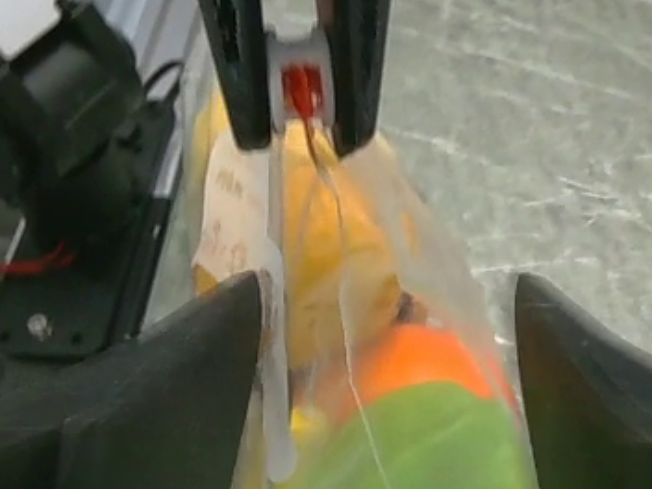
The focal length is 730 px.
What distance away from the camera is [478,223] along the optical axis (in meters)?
0.457

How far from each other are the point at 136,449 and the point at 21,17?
304mm

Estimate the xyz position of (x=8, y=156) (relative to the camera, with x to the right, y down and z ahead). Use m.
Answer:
(-0.150, -0.042, 0.362)

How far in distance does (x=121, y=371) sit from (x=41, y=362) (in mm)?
350

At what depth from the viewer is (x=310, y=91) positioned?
10.4cm

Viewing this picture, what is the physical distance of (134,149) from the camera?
0.501m

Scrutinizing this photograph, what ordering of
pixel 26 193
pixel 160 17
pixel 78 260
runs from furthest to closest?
pixel 160 17 → pixel 78 260 → pixel 26 193

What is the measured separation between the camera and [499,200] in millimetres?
466

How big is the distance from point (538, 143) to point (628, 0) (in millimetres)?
192

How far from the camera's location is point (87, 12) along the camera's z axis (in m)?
0.362

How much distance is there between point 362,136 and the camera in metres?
0.108

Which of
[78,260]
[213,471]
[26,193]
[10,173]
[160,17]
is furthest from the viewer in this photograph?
[160,17]

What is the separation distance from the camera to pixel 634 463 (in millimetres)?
66

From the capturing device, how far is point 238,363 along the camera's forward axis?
133 mm

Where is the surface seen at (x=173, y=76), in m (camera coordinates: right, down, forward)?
(-0.113, -0.125, 0.550)

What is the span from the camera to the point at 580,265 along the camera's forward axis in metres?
0.433

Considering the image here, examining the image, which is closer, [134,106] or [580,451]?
[580,451]

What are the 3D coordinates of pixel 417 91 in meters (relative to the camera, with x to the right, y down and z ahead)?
(0.068, -0.113, 0.530)

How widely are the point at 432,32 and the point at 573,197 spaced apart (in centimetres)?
19.0

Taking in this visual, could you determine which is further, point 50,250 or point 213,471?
point 50,250

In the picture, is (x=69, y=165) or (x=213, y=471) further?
(x=69, y=165)

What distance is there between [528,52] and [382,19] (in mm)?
489
